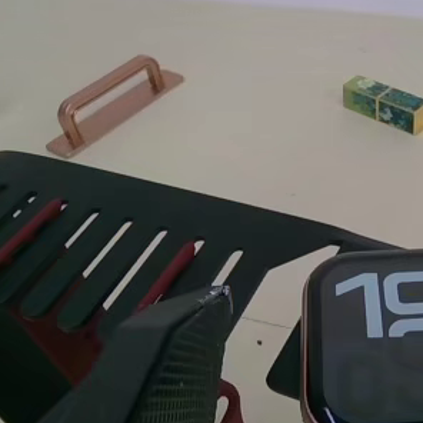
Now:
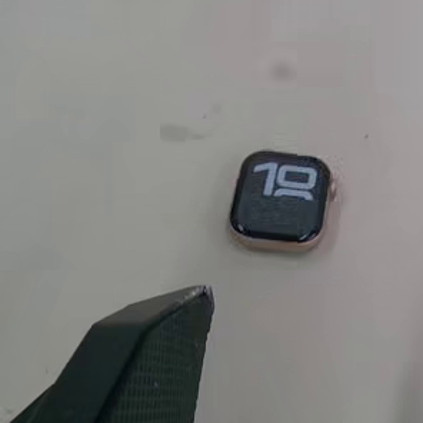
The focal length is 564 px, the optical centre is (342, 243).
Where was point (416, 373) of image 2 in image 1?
out of view
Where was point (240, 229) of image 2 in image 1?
moved
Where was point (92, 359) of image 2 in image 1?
on the gripper
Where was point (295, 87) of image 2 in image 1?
out of view
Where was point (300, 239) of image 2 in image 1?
moved
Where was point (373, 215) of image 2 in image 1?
out of view
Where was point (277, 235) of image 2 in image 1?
moved
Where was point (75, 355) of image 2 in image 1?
on the gripper
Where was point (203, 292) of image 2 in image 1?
on the gripper
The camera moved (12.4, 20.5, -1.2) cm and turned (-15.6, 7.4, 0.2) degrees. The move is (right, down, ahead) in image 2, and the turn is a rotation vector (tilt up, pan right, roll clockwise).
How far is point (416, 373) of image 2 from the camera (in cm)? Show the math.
In image 1: out of view, so can't triangulate
Depth by eye ~ 18.1 cm
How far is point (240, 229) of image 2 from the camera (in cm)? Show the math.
In image 1: it moved, so can't triangulate
Depth by eye ~ 19.5 cm
